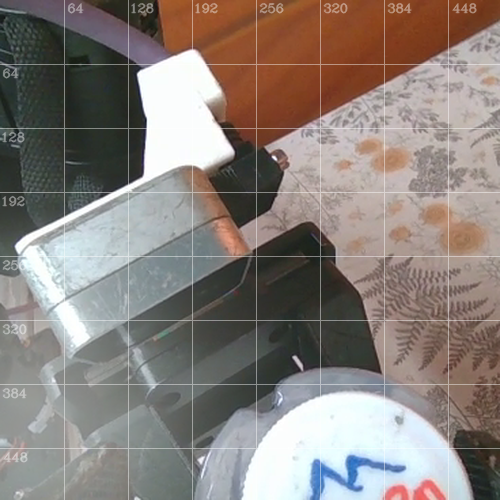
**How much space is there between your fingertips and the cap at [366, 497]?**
3 cm

